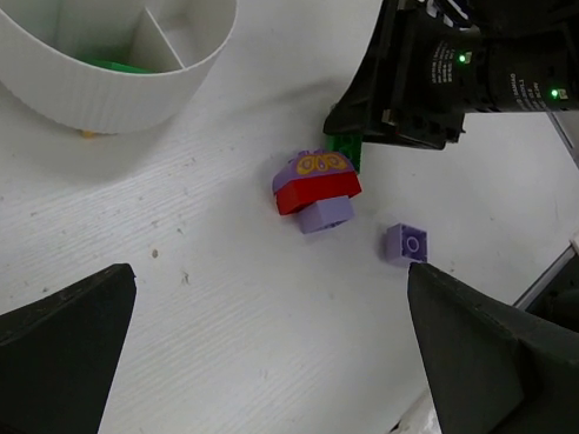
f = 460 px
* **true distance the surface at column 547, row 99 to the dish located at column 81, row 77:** 259 mm
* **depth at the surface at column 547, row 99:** 266 mm
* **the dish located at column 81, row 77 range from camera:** 238 mm
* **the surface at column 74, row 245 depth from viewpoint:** 291 mm
